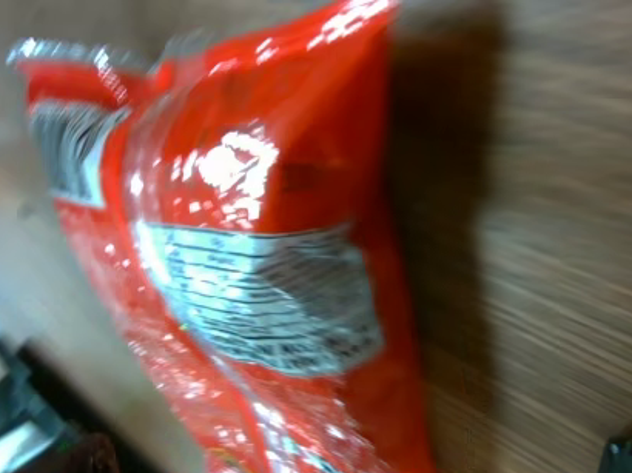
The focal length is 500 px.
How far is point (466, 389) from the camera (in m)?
0.116
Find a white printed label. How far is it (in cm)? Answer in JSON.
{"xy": [267, 293], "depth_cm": 8.3}
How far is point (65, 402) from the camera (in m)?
0.426
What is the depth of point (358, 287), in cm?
8.9
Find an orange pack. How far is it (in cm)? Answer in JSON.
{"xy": [213, 148], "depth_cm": 7.8}
